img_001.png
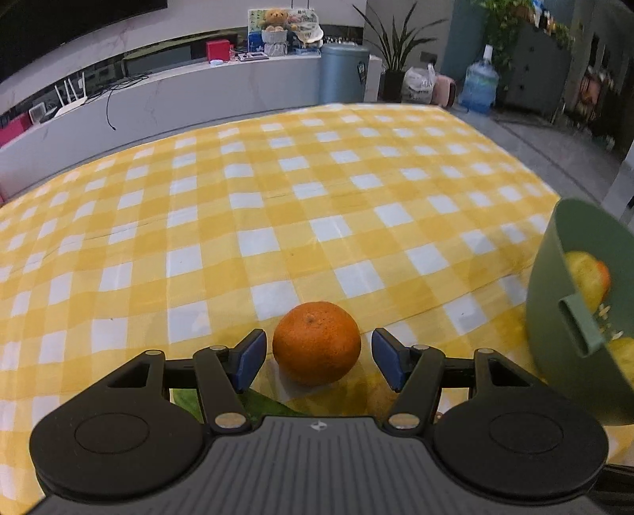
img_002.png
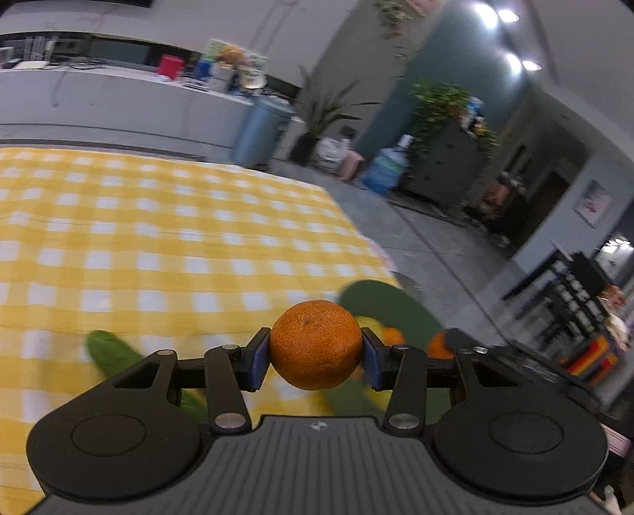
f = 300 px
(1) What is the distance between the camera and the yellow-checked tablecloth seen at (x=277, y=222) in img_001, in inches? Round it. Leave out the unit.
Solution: 10
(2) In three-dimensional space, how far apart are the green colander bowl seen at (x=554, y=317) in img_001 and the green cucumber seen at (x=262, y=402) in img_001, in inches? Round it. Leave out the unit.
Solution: 6
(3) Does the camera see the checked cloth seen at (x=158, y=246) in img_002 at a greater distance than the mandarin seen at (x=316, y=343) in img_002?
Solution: yep
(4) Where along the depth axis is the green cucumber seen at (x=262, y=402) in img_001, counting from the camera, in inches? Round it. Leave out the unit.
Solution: 5
